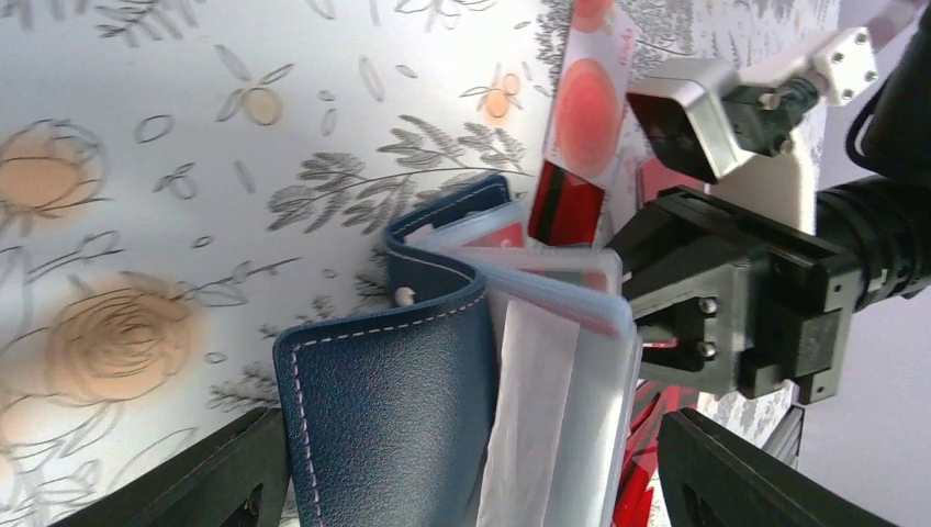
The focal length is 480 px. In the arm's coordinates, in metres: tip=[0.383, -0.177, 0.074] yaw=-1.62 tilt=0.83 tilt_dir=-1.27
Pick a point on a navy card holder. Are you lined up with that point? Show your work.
Navy card holder: pixel (389, 372)
Spot straight below the gripper: (422, 406)
Offset right in the image ≈ -0.007 m
Offset up in the image ≈ 0.010 m
Image right, in the arm's axes = (cos(yaw), sin(yaw)) = (cos(-1.62), sin(-1.62)) = (-0.049, -0.999)
Image up, in the arm's axes = (-sin(yaw), cos(yaw)) = (0.999, -0.049)
Move = offset right × image right + offset up × image up = -0.007 × (-0.049, -0.999) + 0.010 × (0.999, -0.049) = (0.010, 0.007) m
Goal = tip + move = (0.383, -0.177) + (0.010, 0.007) = (0.393, -0.170) m
Distance to move = √(0.010² + 0.007²) = 0.012 m
Lined up (within 0.02 m)? 0.012 < 0.02, so yes
